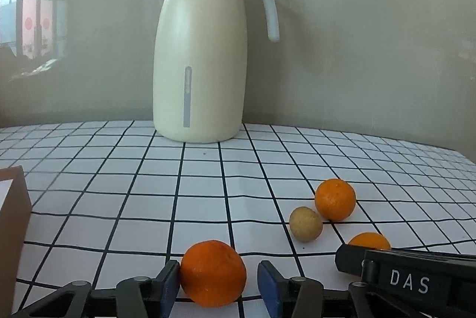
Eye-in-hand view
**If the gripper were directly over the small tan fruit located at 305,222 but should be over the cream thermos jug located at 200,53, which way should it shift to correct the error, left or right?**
Left.

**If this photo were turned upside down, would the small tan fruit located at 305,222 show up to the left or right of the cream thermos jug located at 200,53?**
Left.

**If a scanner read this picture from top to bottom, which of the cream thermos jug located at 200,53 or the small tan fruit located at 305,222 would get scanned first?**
The cream thermos jug.

